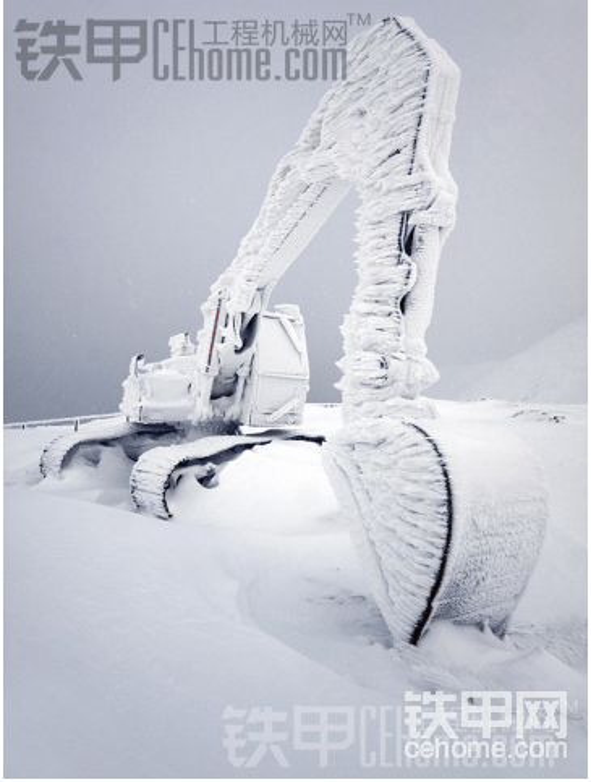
**Question:** Which is closer to the camera if you compare the excavator arm and point [465, 533]?
**Answer:** point [465, 533]

**Question:** Camera-to-point [85, 669] range? Measure in centimetres. Roughly is fine. Write numbers in words.
**Answer:** three hundred six centimetres

**Question:** I want to know how far point [514, 664] is from the camera. Measure in centimetres. Roughly is fine. Write numbers in words.
**Answer:** three hundred fifty-five centimetres

